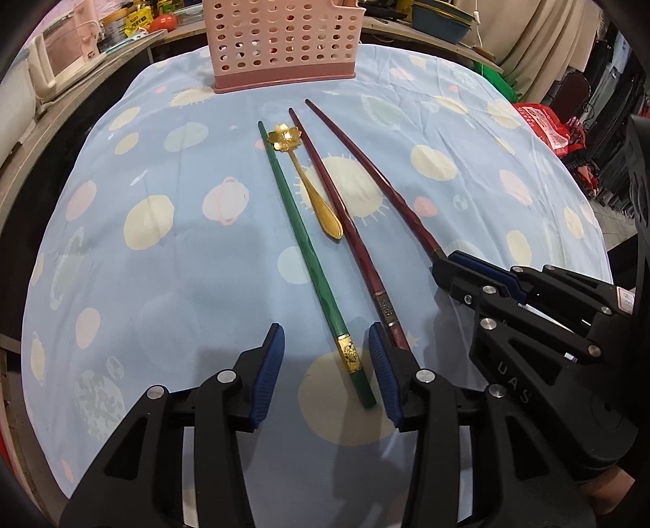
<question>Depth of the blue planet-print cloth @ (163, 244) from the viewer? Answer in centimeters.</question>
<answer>Roughly 14.1 cm from the viewpoint.</answer>
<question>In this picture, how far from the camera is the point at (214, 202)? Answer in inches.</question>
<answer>Somewhere near 6.3 in.</answer>
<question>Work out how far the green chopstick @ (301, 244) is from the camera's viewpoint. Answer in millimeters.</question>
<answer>Around 148 mm.</answer>
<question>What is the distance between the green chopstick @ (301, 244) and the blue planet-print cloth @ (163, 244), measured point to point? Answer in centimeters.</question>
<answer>I get 9.4 cm.</answer>
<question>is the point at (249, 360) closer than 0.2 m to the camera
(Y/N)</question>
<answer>Y</answer>
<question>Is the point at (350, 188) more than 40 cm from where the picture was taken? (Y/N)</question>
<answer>N</answer>
